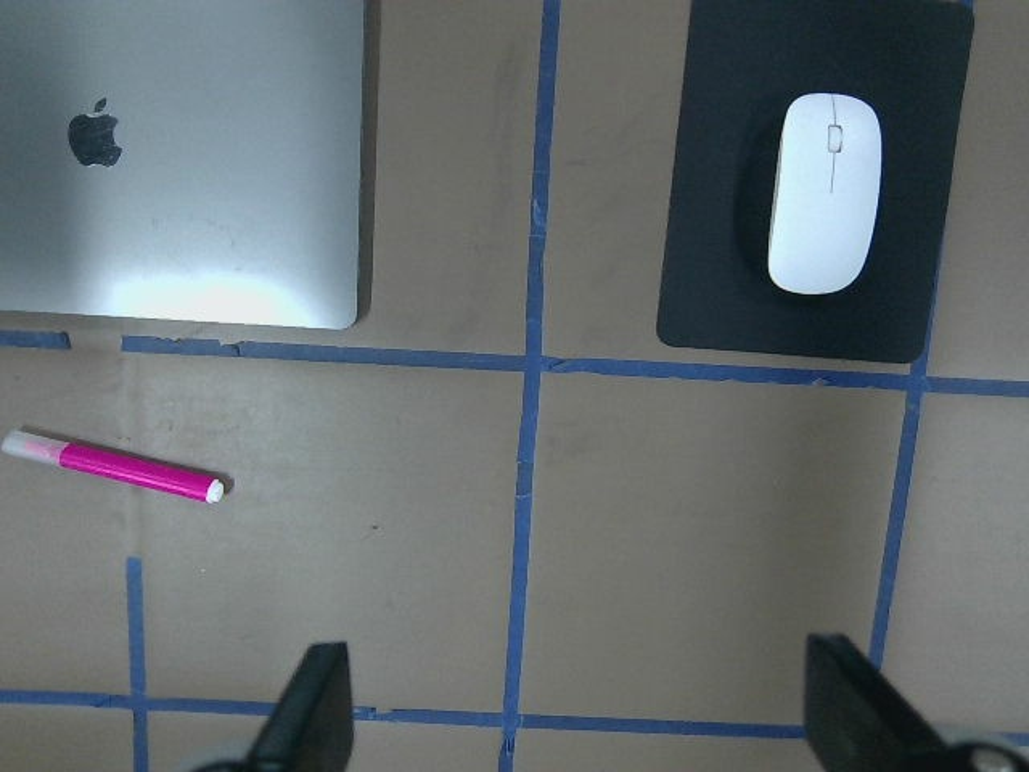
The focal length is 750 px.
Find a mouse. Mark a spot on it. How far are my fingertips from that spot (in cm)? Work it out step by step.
Where the fingertips would meet: pixel (572, 655), depth: about 16.0 cm
Mouse: pixel (830, 145), depth: about 41.7 cm
Ahead = object depth - fingertip depth = 41.7 - 16.0 = 25.7 cm
Right of the fingertips: about 16.2 cm
Down from the fingertips: about -19.2 cm
Distance = sqrt(ahead^2 + right^2 + down^2) = sqrt(25.7^2 + 16.2^2 + (-19.2)^2) = 35.9 cm
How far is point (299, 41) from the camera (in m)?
0.42
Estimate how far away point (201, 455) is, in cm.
46.7
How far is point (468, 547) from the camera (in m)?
0.48
